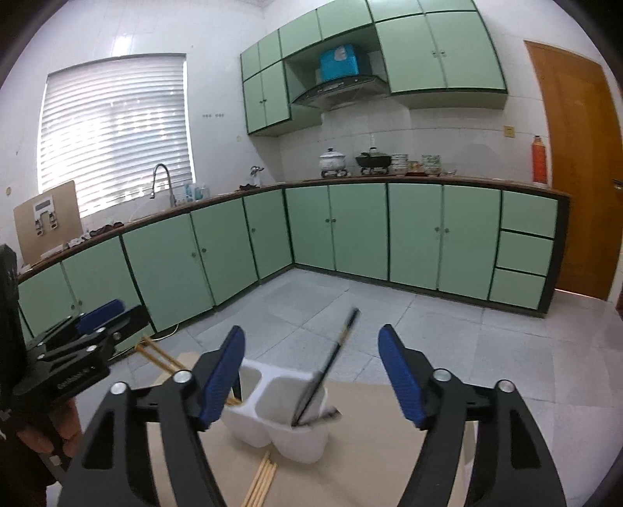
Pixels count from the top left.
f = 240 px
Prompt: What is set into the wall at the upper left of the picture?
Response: It is a window covered with blinds.

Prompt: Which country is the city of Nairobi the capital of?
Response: Nairobi is the capital of Kenya.

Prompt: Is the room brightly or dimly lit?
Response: Brightly lit

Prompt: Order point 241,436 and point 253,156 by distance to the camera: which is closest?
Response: Point 241,436.

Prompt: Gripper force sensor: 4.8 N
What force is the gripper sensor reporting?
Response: The gripper force sensor reports 4.8 N.

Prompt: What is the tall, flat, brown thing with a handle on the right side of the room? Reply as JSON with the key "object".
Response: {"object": "door"}

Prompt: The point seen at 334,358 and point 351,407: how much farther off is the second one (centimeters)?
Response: 9.1 centimetres.

